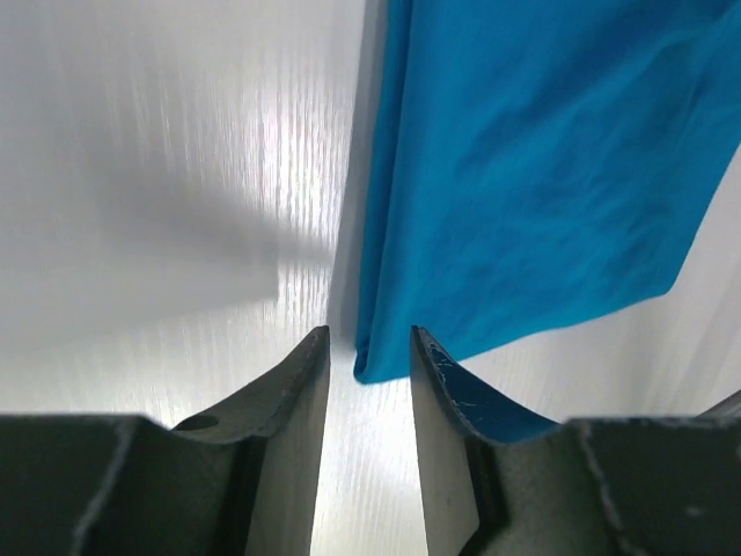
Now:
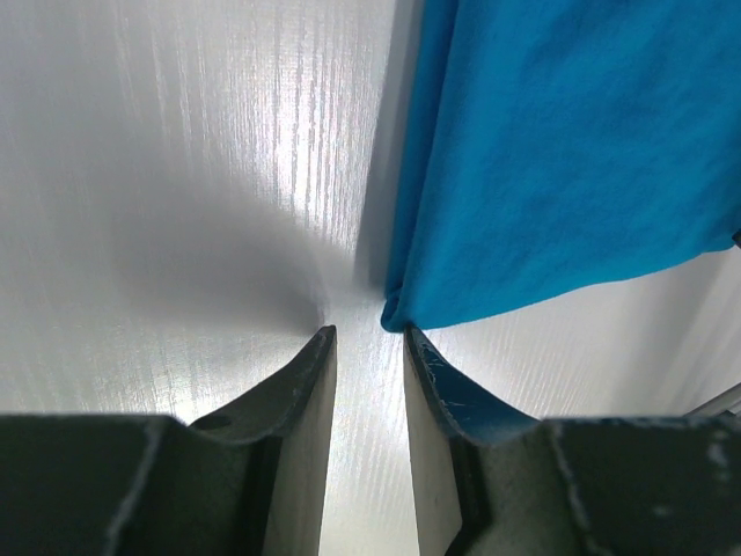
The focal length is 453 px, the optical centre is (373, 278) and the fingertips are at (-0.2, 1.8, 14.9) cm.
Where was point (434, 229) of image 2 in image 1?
[393, 299]
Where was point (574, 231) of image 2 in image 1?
[513, 291]
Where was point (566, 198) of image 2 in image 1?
[503, 266]
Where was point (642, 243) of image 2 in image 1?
[576, 297]
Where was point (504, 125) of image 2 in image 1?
[444, 215]
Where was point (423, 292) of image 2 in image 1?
[388, 350]
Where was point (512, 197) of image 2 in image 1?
[455, 270]
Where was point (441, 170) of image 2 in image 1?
[397, 252]
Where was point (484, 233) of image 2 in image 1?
[435, 300]
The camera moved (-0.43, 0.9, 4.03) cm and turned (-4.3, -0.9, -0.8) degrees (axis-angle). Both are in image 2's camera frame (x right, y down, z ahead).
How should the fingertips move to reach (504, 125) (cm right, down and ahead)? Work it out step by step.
Same point in image 1: (444, 215)
Lens distortion: small
Without the rotation = (444, 215) rotated by (4.3, 0.9, 0.8) degrees = (453, 181)
Shift in y = 181 − 125 = 56 px
Pixels from centre = 181 − 278 = -97 px
Depth = (focal length × move down − pixels from centre × move ahead) / shift = (453 × 0.9 − (-97) × 4.03) / 56 = (407.7 − (-390.91)) / 56 = 798.61 / 56 = 14.3 cm
Right of the camera = (x − centre x) × depth / focal length = (504 − 373) × 14.3 / 453 = 4.1 cm
Down from the camera = (y − centre y) × depth / focal length = (125 − 278) × 14.3 / 453 = -4.8 cm
From the fingertips = (right, down, depth) − fingertips = (4.1, -4.8, 14.3) − (-0.2, 1.8, 14.9) = (4.3, -6.6, -0.6) cm
Between the fingers? no
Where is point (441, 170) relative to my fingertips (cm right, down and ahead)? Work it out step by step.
Same point in image 1: (397, 252)
Lens distortion: small
Without the rotation = (397, 252) rotated by (4.3, 0.9, 0.8) degrees = (405, 218)
Shift in y = 218 − 170 = 48 px
Pixels from centre = 218 − 278 = -60 px
Depth = (focal length × move down − pixels from centre × move ahead) / shift = (453 × 0.9 − (-60) × 4.03) / 48 = (407.7 − (-241.8)) / 48 = 649.5 / 48 = 13.5 cm
Right of the camera = (x − centre x) × depth / focal length = (441 − 373) × 13.5 / 453 = 2.0 cm
Down from the camera = (y − centre y) × depth / focal length = (170 − 278) × 13.5 / 453 = -3.2 cm
From the fingertips = (right, down, depth) − fingertips = (2.0, -3.2, 13.5) − (-0.2, 1.8, 14.9) = (2.2, -5.0, -1.4) cm
Between the fingers? no
